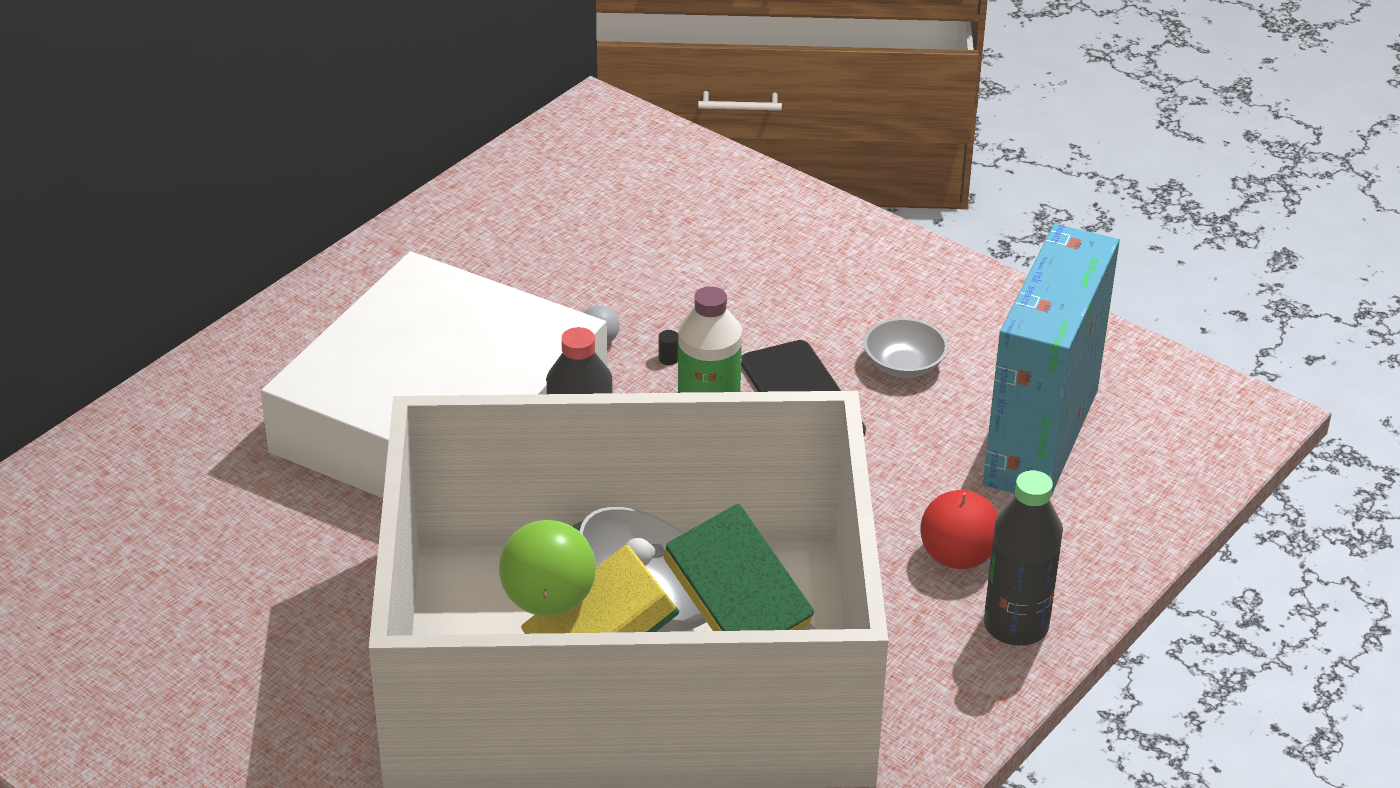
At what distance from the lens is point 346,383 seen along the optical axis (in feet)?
7.635

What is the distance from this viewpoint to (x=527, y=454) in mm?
2201

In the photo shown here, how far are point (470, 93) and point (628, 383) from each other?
0.435 m

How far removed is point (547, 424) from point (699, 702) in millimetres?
315

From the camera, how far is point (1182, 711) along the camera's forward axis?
307.0 cm

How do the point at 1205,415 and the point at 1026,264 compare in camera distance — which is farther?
the point at 1026,264

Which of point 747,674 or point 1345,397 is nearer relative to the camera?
point 747,674

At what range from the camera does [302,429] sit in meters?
2.322

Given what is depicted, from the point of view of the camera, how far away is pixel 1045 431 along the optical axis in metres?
2.275

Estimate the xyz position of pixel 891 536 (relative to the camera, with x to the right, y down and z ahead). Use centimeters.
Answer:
(17.3, 12.9, 229.0)

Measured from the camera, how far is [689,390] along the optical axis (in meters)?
2.387

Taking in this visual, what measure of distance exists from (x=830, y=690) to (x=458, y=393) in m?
0.518

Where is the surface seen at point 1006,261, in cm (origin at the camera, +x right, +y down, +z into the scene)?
(45.6, -19.7, 376.0)

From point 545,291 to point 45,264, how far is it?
0.513 m

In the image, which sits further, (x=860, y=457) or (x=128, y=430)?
(x=128, y=430)

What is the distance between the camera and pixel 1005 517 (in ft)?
6.963

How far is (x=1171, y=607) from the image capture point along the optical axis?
3.207 metres
